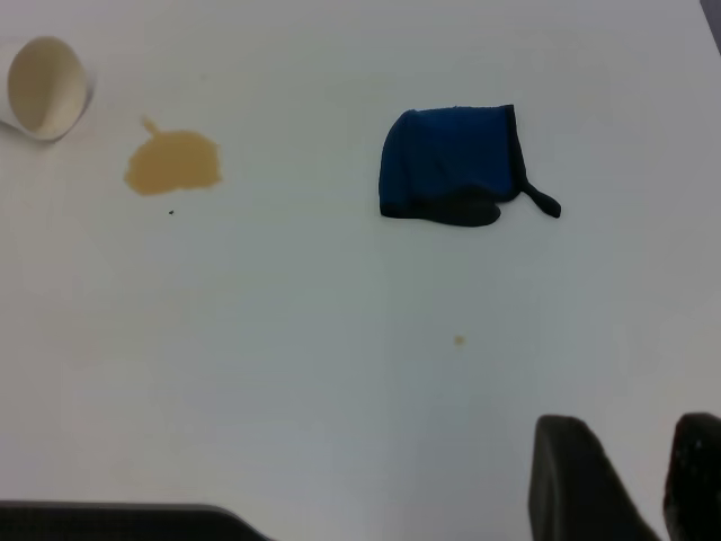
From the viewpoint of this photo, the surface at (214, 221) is 0.58m away.
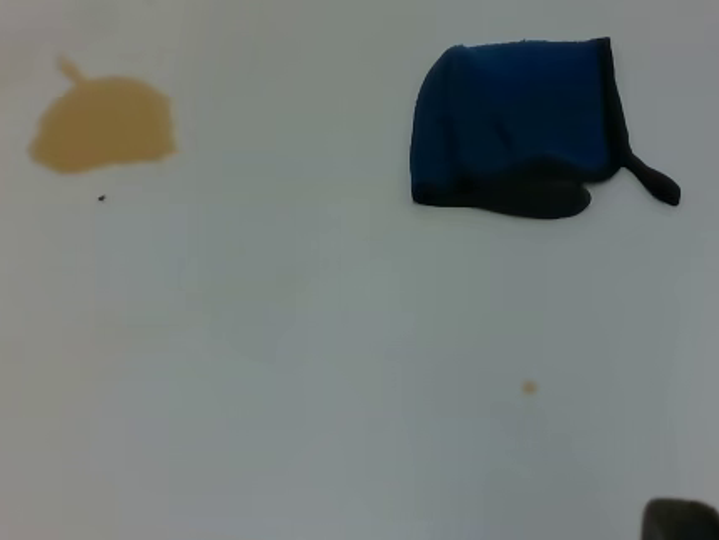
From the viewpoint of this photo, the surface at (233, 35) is 0.66m away.
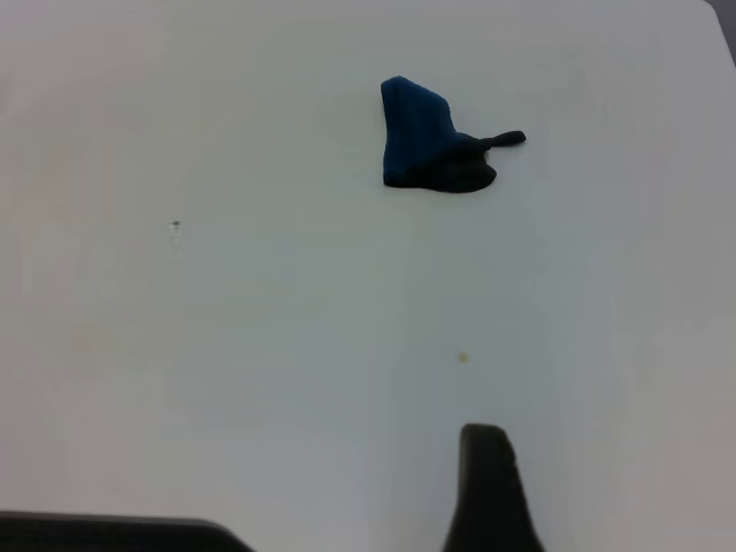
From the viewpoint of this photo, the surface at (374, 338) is 0.53m away.
